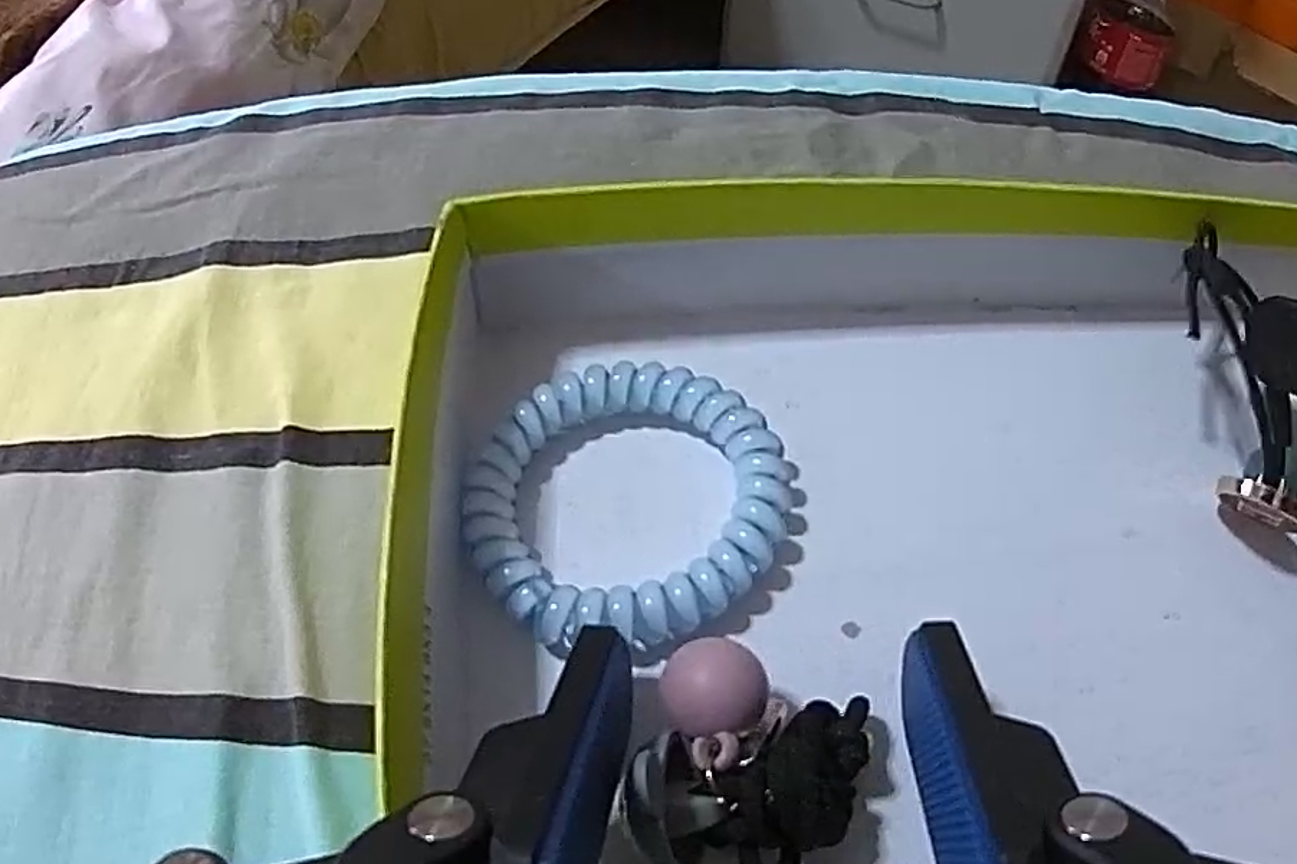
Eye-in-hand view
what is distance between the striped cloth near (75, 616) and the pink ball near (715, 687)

around 5 inches

